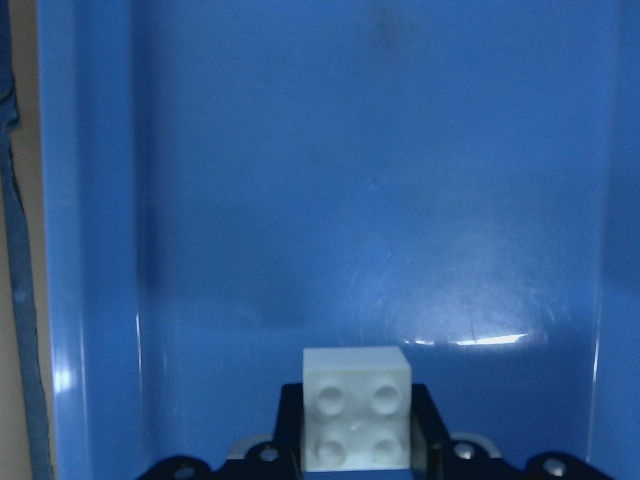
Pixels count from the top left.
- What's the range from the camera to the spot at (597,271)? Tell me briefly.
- 22.4 cm from the camera.
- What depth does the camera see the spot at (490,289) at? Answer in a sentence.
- The depth is 22.3 cm.
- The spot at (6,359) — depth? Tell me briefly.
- 21.7 cm or so.
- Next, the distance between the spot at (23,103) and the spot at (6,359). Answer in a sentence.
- That's roughly 11.9 cm.
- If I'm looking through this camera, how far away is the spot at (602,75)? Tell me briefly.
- About 21.5 cm.
